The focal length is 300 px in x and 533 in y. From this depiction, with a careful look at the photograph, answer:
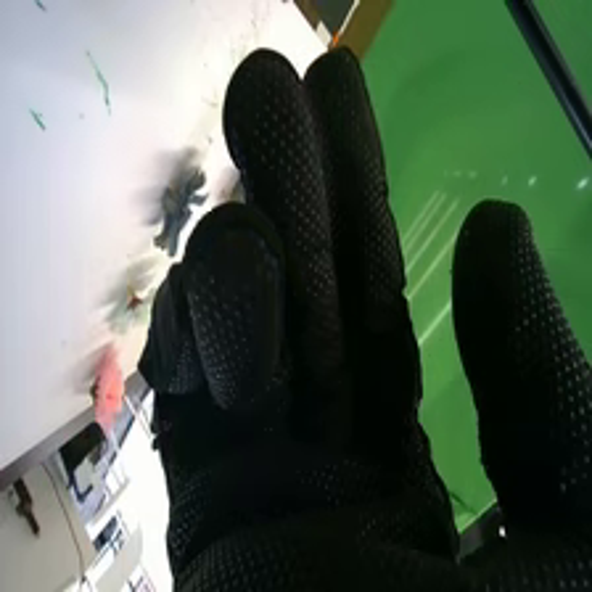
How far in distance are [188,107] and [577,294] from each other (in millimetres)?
1433

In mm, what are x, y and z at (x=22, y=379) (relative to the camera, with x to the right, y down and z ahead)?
(-190, 33, 204)

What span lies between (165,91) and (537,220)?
1.339m

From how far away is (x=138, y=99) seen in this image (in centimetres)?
16.0

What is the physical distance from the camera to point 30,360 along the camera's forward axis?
0.655 feet

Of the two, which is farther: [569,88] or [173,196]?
[569,88]

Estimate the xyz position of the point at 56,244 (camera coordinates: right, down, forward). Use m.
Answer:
(-0.136, -0.016, 0.167)

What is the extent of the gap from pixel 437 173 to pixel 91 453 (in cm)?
224.6

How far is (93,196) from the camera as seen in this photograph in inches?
6.69

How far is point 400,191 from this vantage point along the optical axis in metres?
1.243

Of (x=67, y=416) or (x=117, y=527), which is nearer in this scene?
(x=67, y=416)

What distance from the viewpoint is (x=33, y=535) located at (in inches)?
71.97

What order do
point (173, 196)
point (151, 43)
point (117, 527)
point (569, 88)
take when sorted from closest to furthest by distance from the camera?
point (151, 43) < point (173, 196) < point (569, 88) < point (117, 527)

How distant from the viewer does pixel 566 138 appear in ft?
3.403

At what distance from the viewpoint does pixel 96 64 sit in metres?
0.133

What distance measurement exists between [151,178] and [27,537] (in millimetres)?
2402

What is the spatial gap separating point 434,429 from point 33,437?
4.470 feet

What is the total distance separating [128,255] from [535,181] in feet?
4.357

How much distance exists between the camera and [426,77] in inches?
45.20

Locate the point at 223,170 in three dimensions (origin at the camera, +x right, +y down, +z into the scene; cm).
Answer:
(-7.0, -6.5, 27.8)

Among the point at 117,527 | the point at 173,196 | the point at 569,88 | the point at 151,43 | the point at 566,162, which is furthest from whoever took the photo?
the point at 117,527

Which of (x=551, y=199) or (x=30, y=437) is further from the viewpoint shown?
(x=551, y=199)

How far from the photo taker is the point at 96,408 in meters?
0.266
